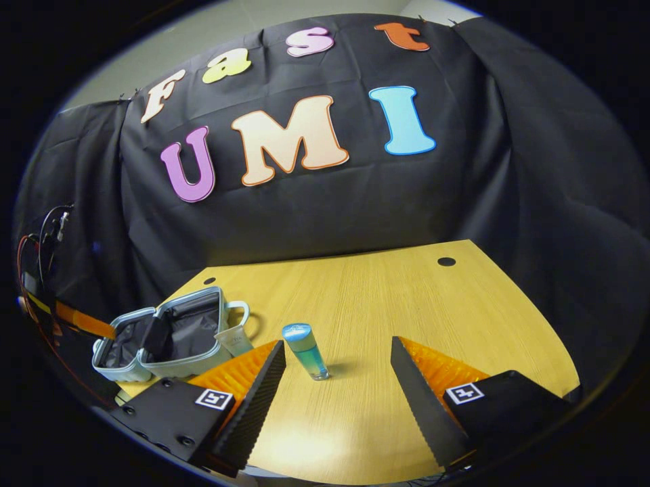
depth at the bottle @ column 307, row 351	257mm
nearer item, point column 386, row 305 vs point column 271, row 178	Point column 386, row 305
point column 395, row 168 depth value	640mm
